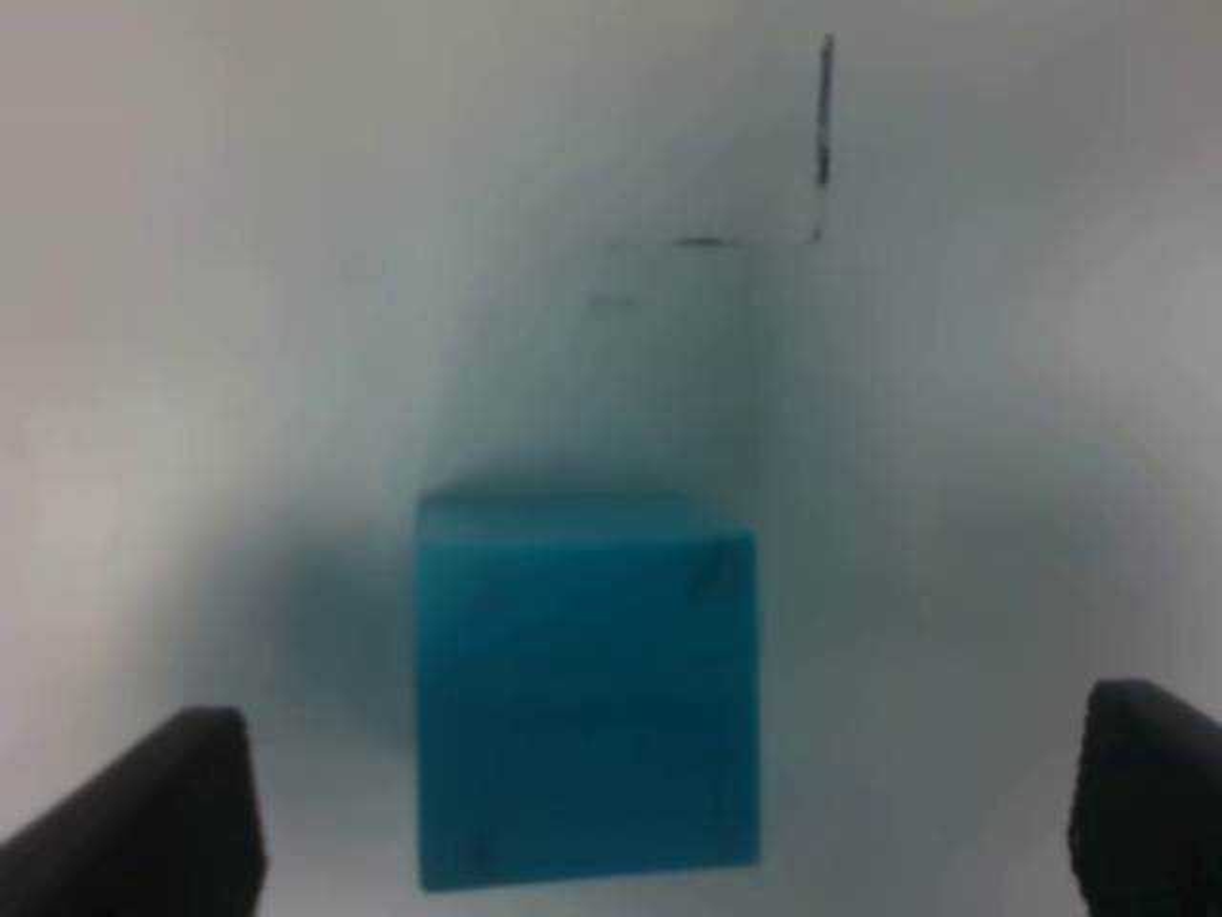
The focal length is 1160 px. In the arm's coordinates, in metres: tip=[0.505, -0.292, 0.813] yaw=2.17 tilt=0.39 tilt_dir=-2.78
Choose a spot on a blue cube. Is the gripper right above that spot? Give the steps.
Blue cube: at (585, 688)
Where the gripper would land: (630, 735)
Gap right in the picture ~ -0.005 m
Gap up in the picture ~ 0.005 m
Picture right, in the arm's axes = (cos(yaw), sin(yaw)) = (cos(2.17), sin(2.17)) = (-0.564, 0.826)
Picture up, in the arm's axes = (-sin(yaw), cos(yaw)) = (-0.826, -0.564)
Move = gap right * picture right + gap up * picture up = -0.005 * (-0.564, 0.826) + 0.005 * (-0.826, -0.564) = (-0.001, -0.007) m
Target = tip + move = (0.505, -0.292) + (-0.001, -0.007) = (0.504, -0.299) m
Length of the move = sqrt((-0.001)**2 + (-0.007)**2) = 0.007 m
Lined up (within 0.02 m)? 0.007 < 0.02, so yes
